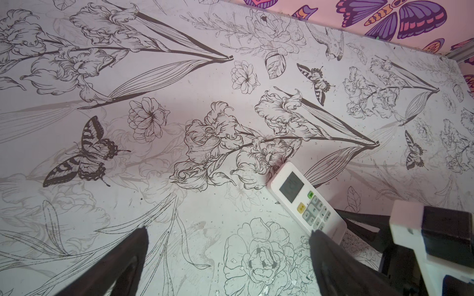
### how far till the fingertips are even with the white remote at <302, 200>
about 126 mm

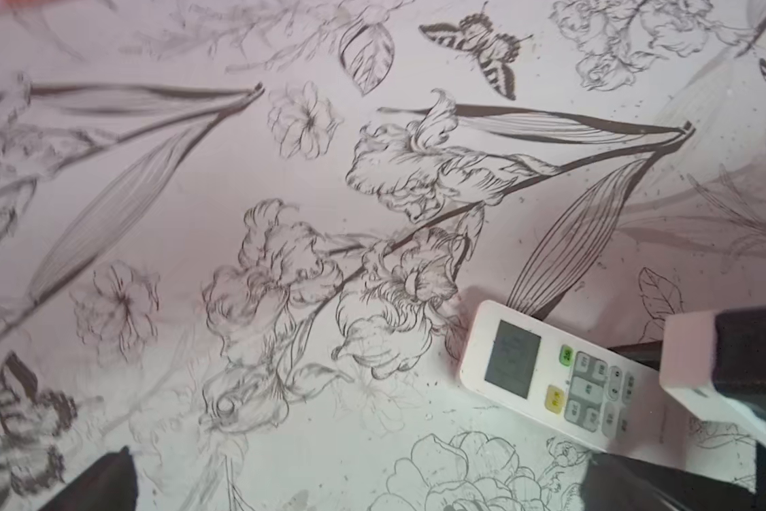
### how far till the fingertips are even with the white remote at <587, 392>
about 136 mm

